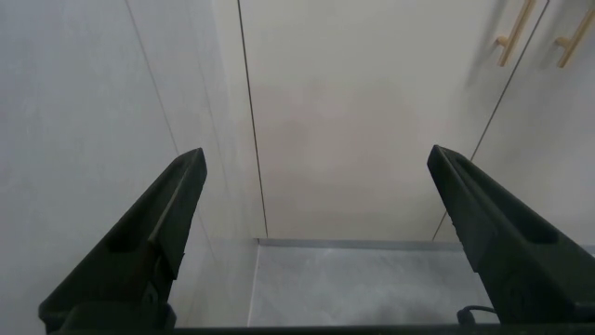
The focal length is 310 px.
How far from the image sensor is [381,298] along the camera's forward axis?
29.50 inches

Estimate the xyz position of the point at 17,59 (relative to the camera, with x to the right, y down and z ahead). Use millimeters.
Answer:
(-123, -50, 132)

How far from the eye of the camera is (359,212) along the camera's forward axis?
0.693 m

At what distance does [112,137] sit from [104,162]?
0.018m

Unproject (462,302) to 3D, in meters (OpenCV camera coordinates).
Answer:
(0.417, 0.328, 0.748)

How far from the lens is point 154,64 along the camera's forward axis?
0.246m

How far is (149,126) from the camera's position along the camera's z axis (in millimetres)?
242

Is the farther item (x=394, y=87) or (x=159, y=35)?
(x=394, y=87)

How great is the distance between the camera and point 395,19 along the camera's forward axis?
411mm

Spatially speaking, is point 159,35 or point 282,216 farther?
point 282,216

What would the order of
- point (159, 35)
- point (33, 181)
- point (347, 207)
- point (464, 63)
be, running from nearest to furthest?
point (33, 181)
point (159, 35)
point (464, 63)
point (347, 207)

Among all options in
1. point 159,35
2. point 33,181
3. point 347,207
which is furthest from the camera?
point 347,207

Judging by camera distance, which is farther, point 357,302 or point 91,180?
point 357,302

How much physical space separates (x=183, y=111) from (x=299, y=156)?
301 mm

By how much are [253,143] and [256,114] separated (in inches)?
2.41

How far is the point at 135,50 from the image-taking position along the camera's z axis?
219 mm

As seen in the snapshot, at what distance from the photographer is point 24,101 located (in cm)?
13.5

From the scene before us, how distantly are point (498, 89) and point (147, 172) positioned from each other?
0.519 meters

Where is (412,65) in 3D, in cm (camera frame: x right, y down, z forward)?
(17.6, -16.1, 45.5)

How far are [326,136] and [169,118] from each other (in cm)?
32.1

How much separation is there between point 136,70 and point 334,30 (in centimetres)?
29.4

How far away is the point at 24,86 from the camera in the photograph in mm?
135

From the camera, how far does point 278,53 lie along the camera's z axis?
0.449 meters
